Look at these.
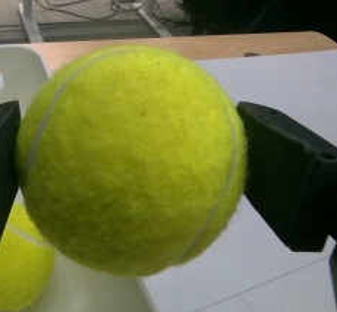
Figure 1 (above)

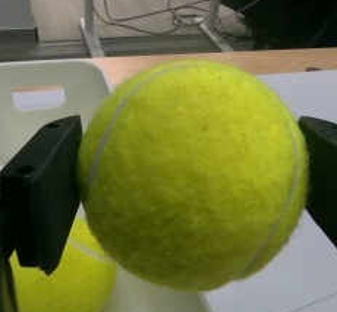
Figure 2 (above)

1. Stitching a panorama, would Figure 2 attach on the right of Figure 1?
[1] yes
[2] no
2
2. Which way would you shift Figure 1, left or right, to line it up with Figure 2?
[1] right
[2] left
1
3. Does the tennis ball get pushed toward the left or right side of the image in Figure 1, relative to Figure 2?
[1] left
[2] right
1
